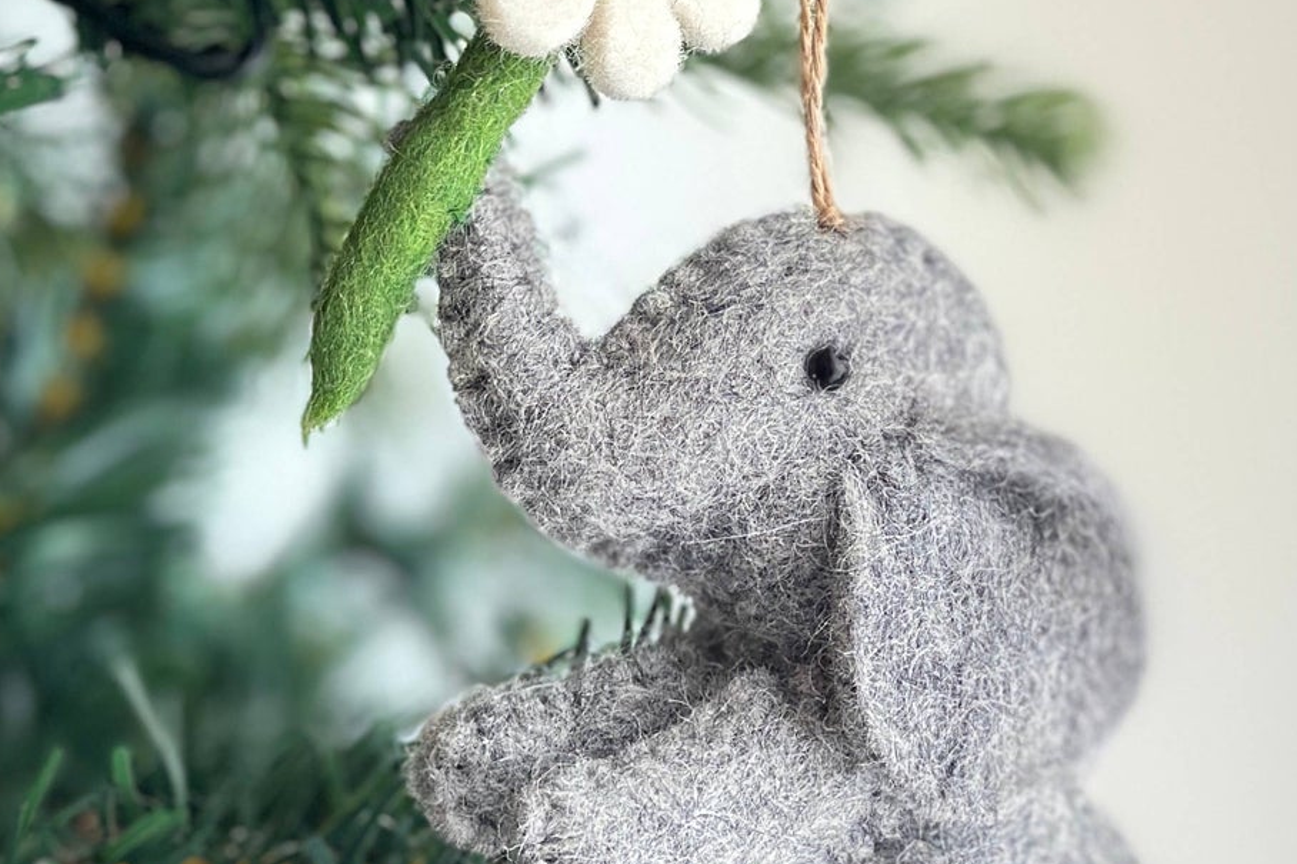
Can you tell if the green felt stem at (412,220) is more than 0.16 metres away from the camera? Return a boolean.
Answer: True
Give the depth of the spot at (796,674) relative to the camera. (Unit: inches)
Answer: 12.6 inches
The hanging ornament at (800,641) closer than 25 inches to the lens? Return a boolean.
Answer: True
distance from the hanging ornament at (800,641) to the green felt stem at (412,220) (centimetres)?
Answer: 5.1 centimetres
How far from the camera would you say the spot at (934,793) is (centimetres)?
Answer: 31.7 centimetres
